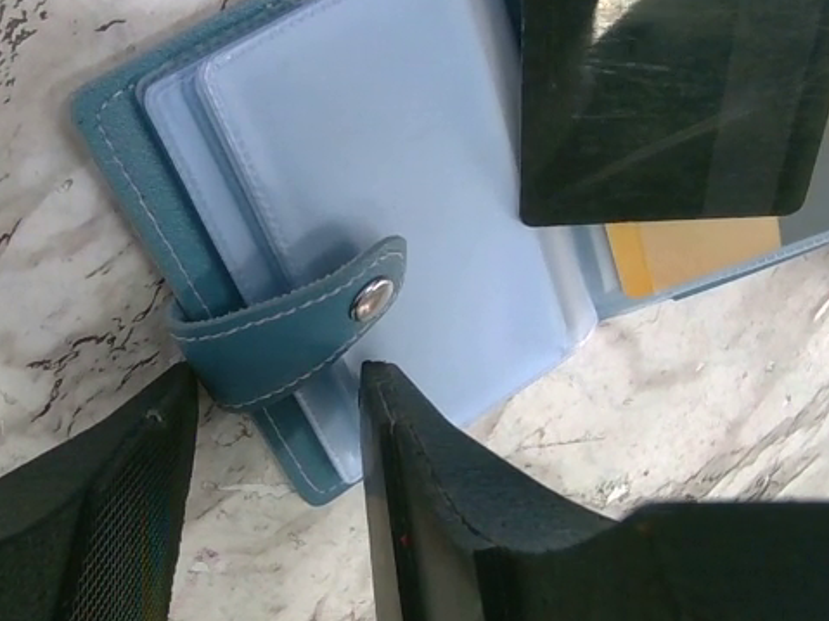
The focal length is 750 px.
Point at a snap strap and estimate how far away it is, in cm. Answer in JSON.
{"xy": [293, 331], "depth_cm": 13.1}
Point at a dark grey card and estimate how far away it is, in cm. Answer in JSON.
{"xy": [682, 33], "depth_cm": 13.3}
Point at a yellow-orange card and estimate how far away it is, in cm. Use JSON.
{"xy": [691, 251], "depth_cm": 16.7}
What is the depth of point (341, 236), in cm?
13.7
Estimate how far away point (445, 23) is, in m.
0.132
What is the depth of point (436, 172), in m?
0.141
